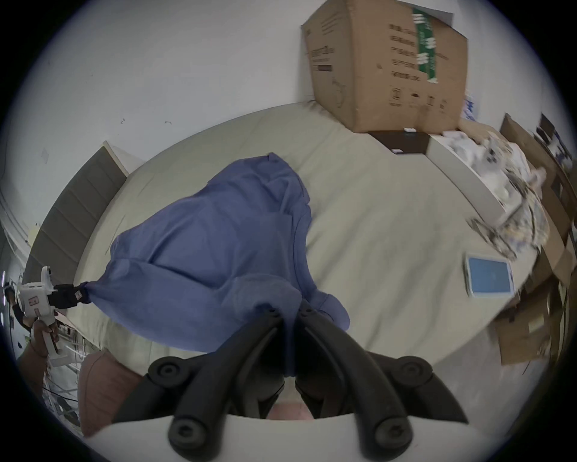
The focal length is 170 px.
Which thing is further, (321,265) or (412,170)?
(412,170)

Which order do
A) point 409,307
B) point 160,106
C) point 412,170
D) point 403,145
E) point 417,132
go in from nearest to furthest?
point 409,307 → point 412,170 → point 403,145 → point 417,132 → point 160,106

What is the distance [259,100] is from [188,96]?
17.53 inches

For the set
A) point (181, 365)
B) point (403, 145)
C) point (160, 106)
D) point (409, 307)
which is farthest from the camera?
point (160, 106)

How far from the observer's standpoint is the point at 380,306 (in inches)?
7.32

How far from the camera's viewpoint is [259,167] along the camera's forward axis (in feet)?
1.165

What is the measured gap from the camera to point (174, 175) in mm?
536

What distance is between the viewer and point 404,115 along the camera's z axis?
403mm

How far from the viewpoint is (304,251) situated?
247 mm

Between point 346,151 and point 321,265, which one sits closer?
point 321,265

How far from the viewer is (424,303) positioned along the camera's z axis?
17.0 centimetres

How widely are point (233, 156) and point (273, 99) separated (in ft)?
2.097

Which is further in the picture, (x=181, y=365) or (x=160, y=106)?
(x=160, y=106)

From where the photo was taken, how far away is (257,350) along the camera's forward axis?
0.197ft

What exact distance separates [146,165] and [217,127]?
564 millimetres

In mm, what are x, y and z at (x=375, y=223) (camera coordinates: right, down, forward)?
(144, -14, 261)

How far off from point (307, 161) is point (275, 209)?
0.184 m

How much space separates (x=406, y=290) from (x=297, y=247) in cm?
17.0

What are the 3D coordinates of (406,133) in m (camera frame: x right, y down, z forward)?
(0.412, -0.339, 0.437)

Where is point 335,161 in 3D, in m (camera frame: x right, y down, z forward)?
(0.113, -0.166, 0.377)

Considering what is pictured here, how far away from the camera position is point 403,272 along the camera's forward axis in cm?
20.4

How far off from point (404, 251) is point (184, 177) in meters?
0.636

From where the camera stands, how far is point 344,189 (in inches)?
12.50
